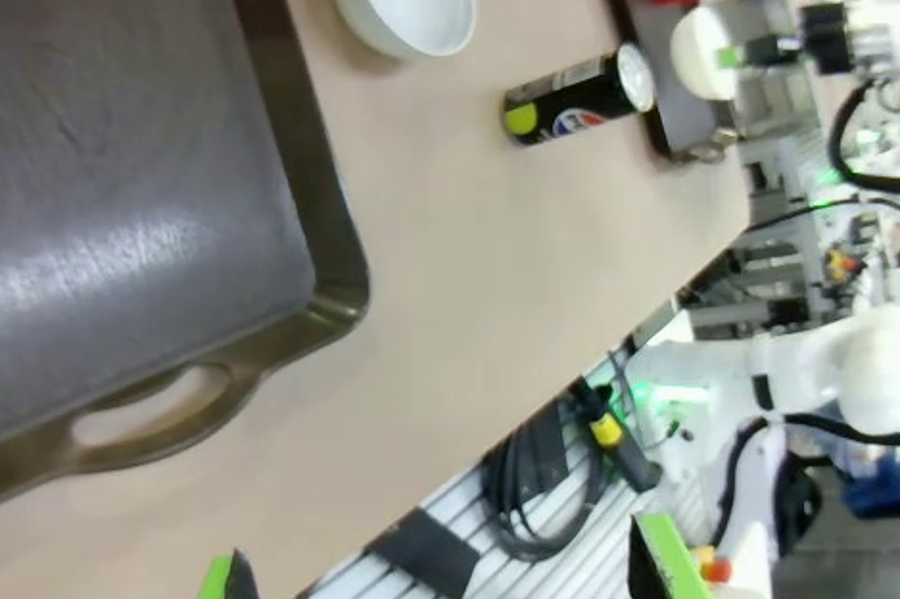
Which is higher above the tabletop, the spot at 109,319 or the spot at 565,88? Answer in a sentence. The spot at 565,88 is higher.
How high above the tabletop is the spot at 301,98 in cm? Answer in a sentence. It's 2.2 cm up.
